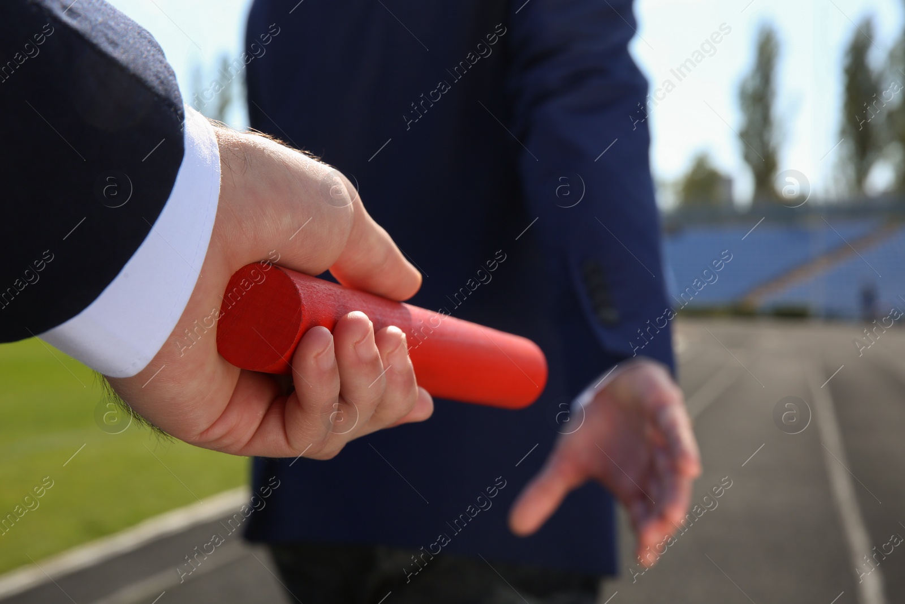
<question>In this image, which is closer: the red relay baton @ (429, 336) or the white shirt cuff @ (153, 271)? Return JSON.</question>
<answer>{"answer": "white shirt cuff"}</answer>
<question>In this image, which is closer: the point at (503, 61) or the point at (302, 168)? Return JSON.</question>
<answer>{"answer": "point at (302, 168)"}</answer>
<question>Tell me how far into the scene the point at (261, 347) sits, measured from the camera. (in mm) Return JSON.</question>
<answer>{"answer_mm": 307}</answer>
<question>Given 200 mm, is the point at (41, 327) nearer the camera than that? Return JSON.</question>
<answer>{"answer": false}</answer>
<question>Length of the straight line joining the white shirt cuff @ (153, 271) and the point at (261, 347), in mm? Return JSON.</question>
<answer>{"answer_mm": 46}</answer>
